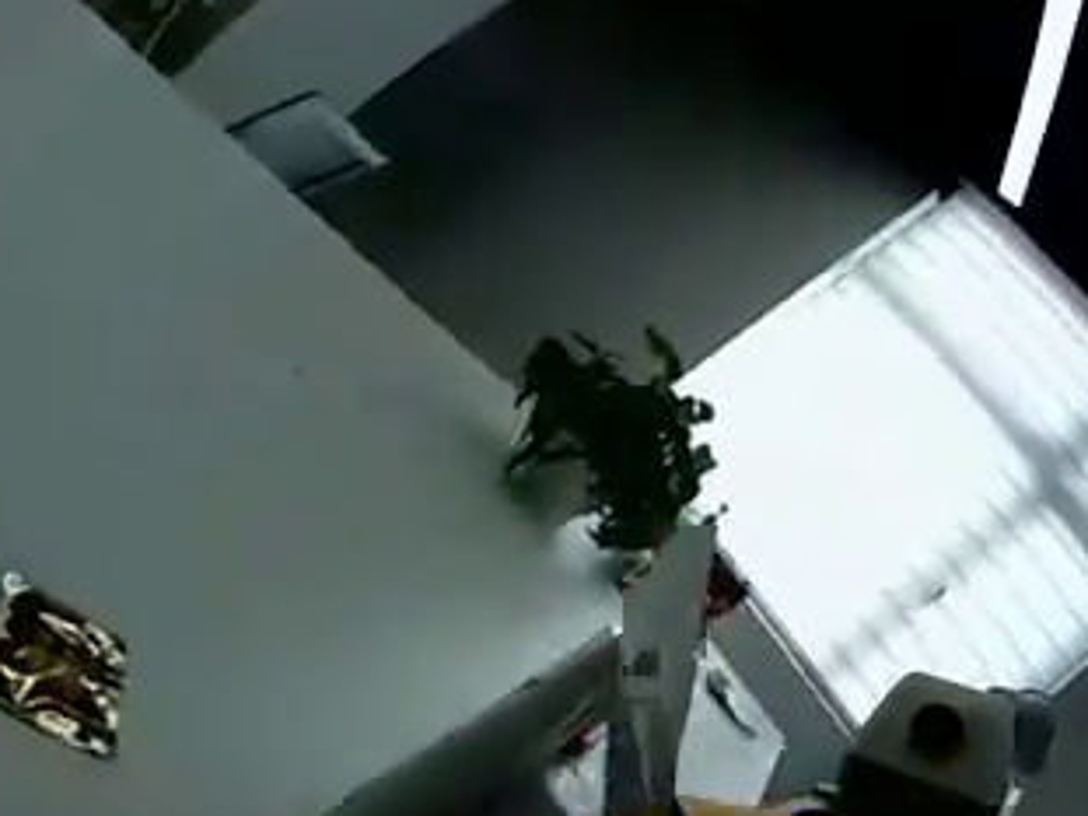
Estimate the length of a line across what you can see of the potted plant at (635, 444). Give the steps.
Physical size ≈ 34.3 cm
Opposite edges: (526, 364), (698, 490)
Size in the image = √((698 - 526)² + (490 - 364)²) = 213 px
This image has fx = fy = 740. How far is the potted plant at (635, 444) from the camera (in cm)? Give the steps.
Depth = focal length × physical size / size in the image = 740 × 34.3 / 213 = 119.2 cm
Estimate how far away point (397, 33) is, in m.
2.46
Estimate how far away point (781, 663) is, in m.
2.45
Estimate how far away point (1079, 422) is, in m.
2.44
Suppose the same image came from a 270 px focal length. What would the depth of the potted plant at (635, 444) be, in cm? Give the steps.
Depth = focal length × physical size / size in the image = 270 × 34.3 / 213 = 43.5 cm
